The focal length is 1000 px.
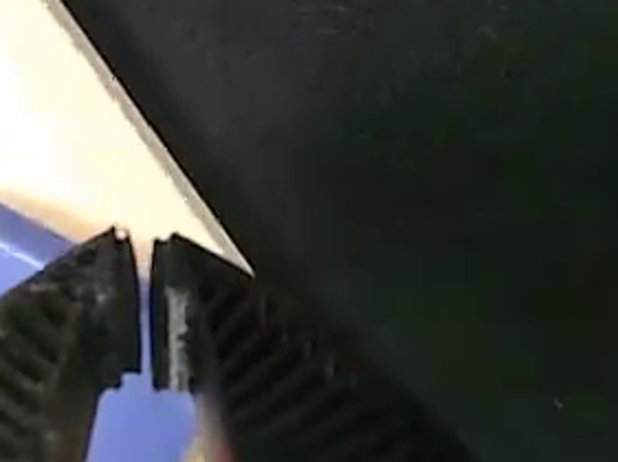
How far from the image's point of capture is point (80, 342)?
4.38 inches

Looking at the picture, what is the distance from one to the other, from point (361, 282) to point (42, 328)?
6.5 centimetres

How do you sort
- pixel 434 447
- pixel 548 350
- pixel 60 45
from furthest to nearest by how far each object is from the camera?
1. pixel 548 350
2. pixel 60 45
3. pixel 434 447

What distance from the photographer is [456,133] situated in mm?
155

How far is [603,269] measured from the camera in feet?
0.536

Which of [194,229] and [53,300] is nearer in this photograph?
[53,300]

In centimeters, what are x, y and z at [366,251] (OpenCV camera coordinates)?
(0.9, 0.3, 16.1)

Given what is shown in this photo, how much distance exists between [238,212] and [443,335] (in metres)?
0.039

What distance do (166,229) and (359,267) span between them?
31 mm

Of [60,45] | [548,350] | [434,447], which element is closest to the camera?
[434,447]

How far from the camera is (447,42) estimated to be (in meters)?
0.150

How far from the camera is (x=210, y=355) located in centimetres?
11.0

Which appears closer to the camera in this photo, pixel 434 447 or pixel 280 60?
pixel 434 447

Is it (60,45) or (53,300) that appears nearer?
(53,300)

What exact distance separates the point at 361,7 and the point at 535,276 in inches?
2.00

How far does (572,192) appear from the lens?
15.9 centimetres

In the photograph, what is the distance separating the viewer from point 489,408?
17.1cm

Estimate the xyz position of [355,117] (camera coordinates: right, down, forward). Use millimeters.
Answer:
(7, -17, 153)

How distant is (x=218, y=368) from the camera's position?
107mm

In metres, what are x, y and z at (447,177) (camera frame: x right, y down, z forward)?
(0.021, -0.008, 0.157)

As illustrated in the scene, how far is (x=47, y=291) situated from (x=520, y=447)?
3.57 inches

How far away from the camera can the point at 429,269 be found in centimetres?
16.2

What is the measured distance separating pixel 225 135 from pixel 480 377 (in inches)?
2.26
